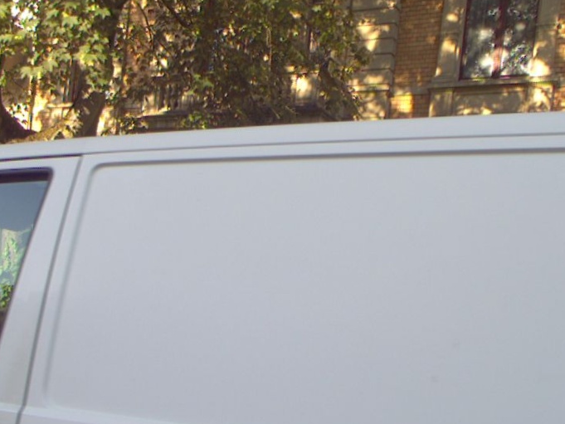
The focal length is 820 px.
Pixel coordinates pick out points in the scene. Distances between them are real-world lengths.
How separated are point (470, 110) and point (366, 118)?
21cm

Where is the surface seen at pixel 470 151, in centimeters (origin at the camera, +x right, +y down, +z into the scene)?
(34, -10, 159)

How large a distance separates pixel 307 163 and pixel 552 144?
495 millimetres

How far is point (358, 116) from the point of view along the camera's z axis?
163cm

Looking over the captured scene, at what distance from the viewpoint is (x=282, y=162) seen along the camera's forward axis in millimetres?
1853

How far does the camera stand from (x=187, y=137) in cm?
213

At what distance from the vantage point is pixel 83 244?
77.6 inches

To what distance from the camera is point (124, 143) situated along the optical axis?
7.30 ft

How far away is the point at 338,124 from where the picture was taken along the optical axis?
1.67 m

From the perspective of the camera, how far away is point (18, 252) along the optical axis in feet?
6.58

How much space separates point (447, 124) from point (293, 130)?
1.30ft

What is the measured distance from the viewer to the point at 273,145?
1744 millimetres

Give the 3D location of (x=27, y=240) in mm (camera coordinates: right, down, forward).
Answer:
(-623, 63, 1962)

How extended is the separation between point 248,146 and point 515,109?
53 centimetres

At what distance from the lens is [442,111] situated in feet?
5.16

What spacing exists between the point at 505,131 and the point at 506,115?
0.08 ft

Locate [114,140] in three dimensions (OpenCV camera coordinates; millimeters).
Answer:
(-421, -168, 2041)
